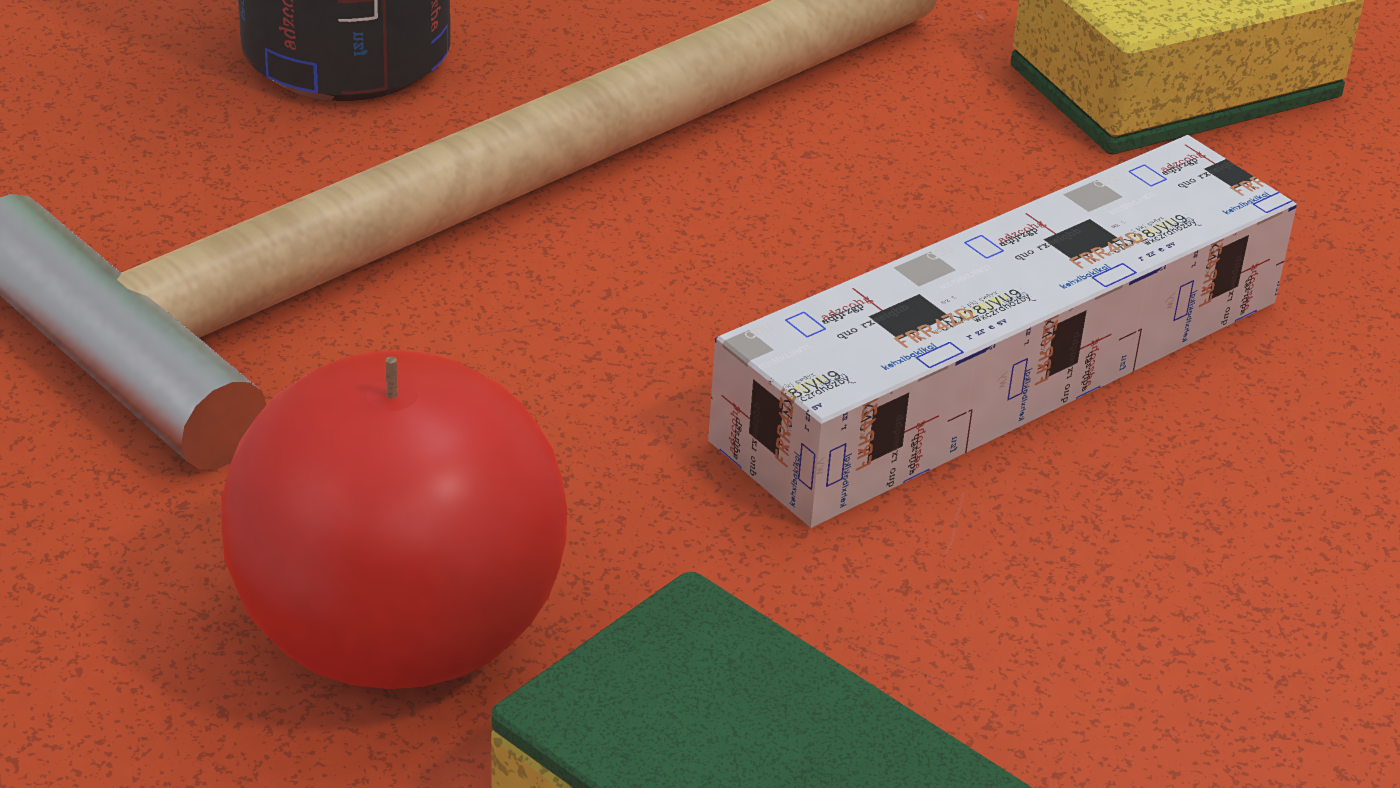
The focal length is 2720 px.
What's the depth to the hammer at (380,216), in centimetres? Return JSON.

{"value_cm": 78.2}

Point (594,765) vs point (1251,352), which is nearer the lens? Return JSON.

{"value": "point (594,765)"}

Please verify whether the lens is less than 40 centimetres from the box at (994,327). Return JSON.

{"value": false}

